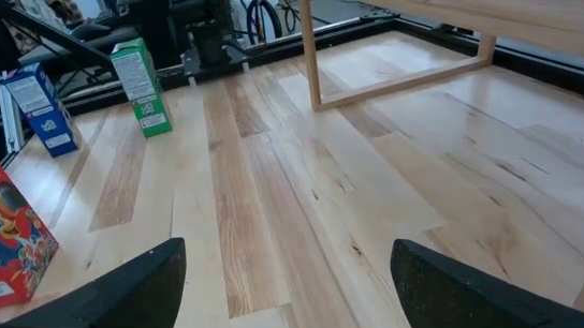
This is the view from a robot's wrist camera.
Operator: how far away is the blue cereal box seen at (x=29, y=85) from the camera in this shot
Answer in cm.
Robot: 47.9 centimeters.
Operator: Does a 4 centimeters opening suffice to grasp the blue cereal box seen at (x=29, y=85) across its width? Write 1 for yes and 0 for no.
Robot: 0
